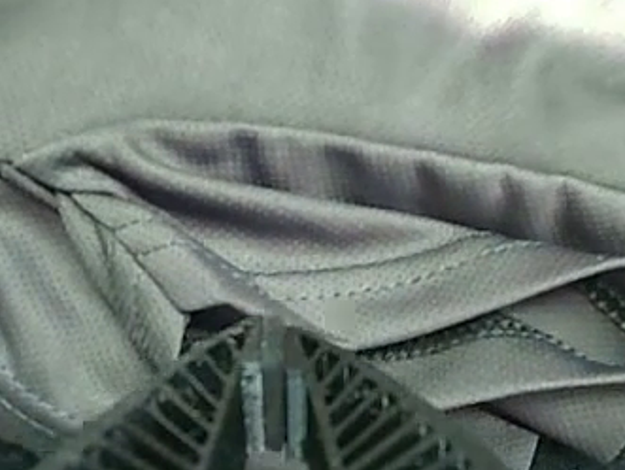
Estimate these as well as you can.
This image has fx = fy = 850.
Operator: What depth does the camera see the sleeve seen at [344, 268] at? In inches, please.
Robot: Approximately 6.2 in.
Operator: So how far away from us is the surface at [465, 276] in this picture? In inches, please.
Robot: Approximately 6.2 in.
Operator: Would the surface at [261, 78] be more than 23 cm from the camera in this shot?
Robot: No.
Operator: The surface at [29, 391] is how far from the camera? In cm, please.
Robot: Approximately 15.6 cm.
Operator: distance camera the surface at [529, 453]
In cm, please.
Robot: Approximately 17.2 cm.
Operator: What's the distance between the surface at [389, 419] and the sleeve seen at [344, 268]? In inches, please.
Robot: Approximately 2.2 in.
